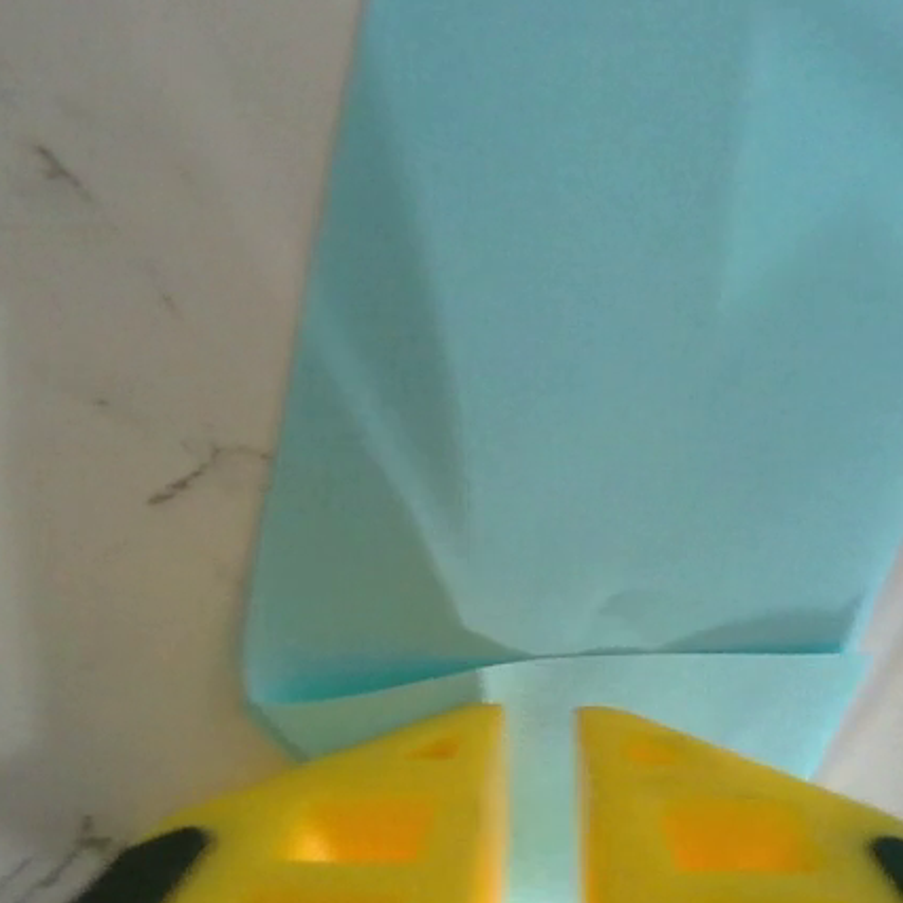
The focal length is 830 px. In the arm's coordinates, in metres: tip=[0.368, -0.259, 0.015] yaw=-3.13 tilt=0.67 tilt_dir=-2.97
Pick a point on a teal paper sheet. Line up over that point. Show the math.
Teal paper sheet: pixel (669, 250)
Spot straight below the gripper: (526, 736)
Gap right in the image ≈ 0.018 m
Gap up in the image ≈ 0.054 m
Image right, in the arm's axes = (cos(yaw), sin(yaw)) = (cos(-3.13), sin(-3.13)) = (-1.000, -0.012)
Image up, in the arm's axes = (-sin(yaw), cos(yaw)) = (0.012, -1.000)
Move = gap right × image right + gap up × image up = 0.018 × (-1.000, -0.012) + 0.054 × (0.012, -1.000) = (-0.017, -0.054) m
Goal = tip + move = (0.368, -0.259) + (-0.017, -0.054) = (0.351, -0.313) m
Distance to move = √((-0.017)² + (-0.054)²) = 0.057 m
Lined up already (within 0.02 m)? 0.057 ≥ 0.02, so no
